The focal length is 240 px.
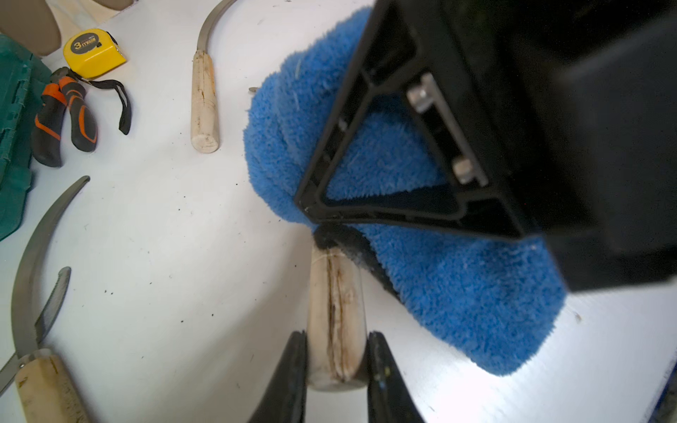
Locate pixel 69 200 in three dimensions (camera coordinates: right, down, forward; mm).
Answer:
(-270, -10, 238)

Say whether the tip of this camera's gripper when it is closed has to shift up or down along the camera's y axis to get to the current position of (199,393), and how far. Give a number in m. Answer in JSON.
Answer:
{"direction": "down", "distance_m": 0.069}

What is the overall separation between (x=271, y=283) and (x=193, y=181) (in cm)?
12.8

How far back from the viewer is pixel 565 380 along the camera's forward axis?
147mm

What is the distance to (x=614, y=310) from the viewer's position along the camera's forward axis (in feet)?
0.52

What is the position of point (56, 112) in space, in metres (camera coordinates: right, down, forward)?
(-0.332, -0.109, 0.279)

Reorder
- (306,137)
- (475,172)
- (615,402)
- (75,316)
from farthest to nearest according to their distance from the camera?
(75,316) → (615,402) → (306,137) → (475,172)

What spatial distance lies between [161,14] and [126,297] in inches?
15.20

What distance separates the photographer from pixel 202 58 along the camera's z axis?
0.28 metres

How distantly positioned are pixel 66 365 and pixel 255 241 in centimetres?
16.3

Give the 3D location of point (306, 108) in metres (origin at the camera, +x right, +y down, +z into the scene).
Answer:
(-0.010, -0.032, 0.078)

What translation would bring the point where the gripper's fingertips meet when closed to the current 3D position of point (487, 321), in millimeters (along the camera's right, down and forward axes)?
(62, -7, 3)

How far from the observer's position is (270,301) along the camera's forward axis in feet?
0.60

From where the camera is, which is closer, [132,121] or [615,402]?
[615,402]

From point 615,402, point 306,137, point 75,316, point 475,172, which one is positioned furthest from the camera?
point 75,316

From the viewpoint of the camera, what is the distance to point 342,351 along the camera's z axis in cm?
7.3

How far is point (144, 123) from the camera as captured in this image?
10.61 inches

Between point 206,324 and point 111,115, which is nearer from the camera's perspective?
point 206,324

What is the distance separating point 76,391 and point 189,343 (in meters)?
0.09

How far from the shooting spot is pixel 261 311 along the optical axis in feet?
0.59

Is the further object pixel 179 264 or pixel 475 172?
pixel 179 264

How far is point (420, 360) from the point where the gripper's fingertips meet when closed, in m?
0.09

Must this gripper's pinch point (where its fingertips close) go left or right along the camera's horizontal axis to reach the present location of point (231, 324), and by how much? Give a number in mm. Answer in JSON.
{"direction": "left", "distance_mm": 80}

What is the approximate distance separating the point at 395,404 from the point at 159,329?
0.20 meters

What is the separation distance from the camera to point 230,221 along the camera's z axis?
0.21 m

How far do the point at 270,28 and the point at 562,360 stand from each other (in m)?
0.42

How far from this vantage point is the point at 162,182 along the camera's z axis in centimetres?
23.5
